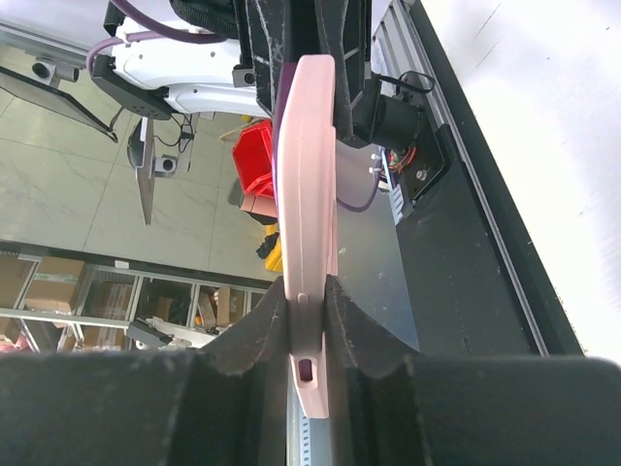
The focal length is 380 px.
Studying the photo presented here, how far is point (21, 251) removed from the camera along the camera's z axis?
2476 millimetres

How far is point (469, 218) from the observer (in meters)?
0.384

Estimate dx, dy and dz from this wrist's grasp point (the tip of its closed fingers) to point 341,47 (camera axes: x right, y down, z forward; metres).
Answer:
(0.014, -0.097, 0.008)

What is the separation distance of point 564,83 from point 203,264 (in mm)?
2654

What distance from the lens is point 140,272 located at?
2.668 metres

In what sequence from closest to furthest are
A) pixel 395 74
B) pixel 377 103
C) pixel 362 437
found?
1. pixel 362 437
2. pixel 377 103
3. pixel 395 74

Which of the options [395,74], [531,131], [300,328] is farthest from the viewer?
[395,74]

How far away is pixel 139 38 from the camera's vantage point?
37.1cm

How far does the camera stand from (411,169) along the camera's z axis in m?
0.487

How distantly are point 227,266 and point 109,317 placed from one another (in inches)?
34.14

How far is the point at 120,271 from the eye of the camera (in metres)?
2.635

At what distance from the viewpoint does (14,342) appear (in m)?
2.427

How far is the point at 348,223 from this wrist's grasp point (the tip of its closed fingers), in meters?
0.509

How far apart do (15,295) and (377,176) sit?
2.665 meters

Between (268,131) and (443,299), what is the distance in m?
0.567

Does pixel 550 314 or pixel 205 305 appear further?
pixel 205 305

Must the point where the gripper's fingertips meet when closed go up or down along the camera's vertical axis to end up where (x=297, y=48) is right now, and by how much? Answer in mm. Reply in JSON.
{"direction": "up", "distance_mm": 95}

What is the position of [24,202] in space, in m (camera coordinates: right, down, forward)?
(-1.964, -0.243, 2.565)

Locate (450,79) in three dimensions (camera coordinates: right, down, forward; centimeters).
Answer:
(17.2, -19.6, 46.5)

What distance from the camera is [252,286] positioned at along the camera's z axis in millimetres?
2881

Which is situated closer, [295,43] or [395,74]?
[295,43]

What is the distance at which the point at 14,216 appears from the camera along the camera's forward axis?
2504mm

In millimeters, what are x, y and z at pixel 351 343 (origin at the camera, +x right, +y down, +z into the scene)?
(9, 23, 82)

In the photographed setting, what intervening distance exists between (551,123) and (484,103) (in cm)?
9.6

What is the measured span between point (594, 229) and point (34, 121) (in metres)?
3.638

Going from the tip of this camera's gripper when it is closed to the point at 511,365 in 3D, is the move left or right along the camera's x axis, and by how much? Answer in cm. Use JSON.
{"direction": "right", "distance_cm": 1.9}
